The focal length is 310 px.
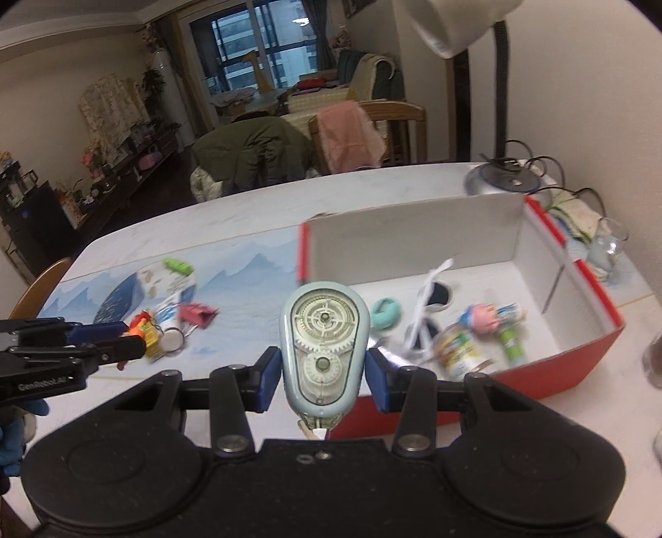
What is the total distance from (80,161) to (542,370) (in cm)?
372.0

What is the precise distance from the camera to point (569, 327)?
0.821 ft

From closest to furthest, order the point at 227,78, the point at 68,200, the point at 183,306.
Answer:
the point at 183,306, the point at 68,200, the point at 227,78

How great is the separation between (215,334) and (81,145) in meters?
3.48

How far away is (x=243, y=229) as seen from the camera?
56.8 centimetres

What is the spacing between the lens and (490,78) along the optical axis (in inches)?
28.35

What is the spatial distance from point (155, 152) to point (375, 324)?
4213 millimetres

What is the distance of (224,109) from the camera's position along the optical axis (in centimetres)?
294.7

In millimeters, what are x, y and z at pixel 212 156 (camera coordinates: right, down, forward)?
(-500, -558, 1224)

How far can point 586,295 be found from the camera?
216 mm

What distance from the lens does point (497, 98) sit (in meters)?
0.42

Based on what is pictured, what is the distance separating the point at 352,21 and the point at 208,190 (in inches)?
125.25

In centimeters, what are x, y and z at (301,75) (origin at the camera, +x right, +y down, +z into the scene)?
(-36.8, -311.2, 387.9)

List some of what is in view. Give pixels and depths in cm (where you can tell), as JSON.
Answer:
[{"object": "small jar", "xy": [459, 348], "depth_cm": 26.3}, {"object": "red box", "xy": [579, 352], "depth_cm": 17.4}, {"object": "teal ring", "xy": [386, 313]}, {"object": "glass", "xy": [606, 244]}, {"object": "pale blue correction tape dispenser", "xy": [325, 344], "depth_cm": 14.4}]

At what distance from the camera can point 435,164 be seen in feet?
2.03

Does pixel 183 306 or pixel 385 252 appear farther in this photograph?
pixel 183 306

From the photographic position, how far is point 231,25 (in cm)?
333.1

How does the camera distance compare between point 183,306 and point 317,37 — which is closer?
point 183,306
